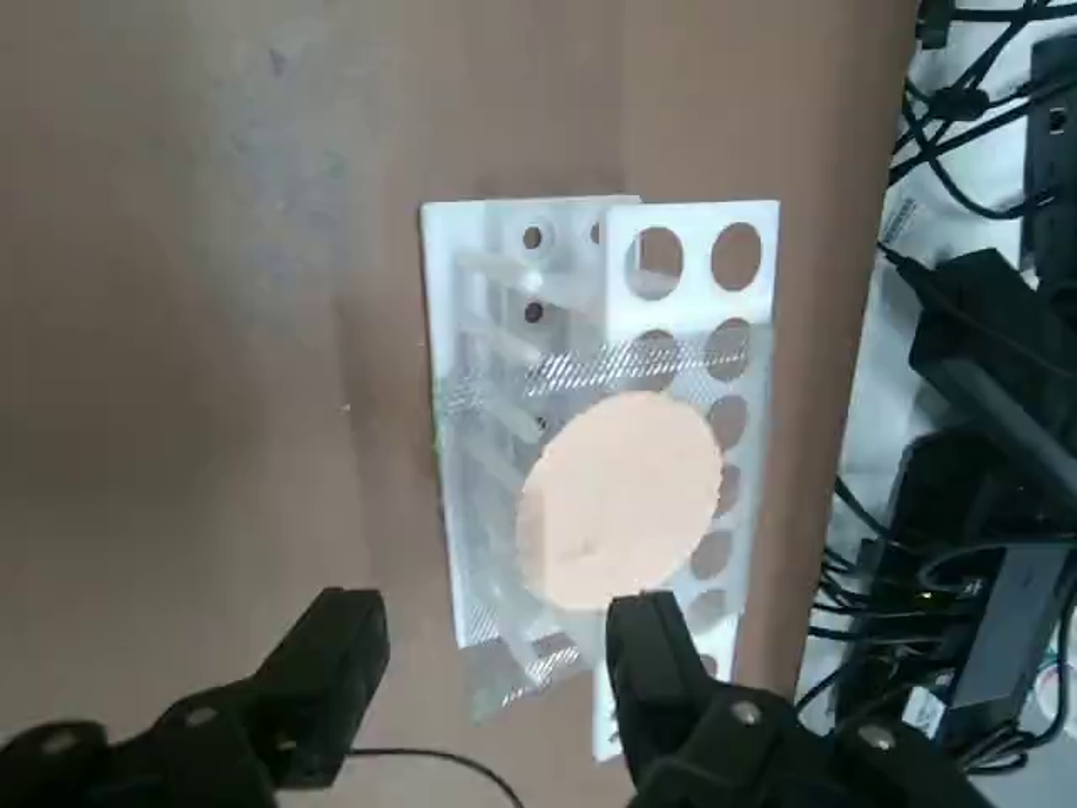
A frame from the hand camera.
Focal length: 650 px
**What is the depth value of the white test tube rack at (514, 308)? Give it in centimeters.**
28.9 cm.

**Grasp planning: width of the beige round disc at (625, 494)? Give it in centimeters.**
8.4 cm.

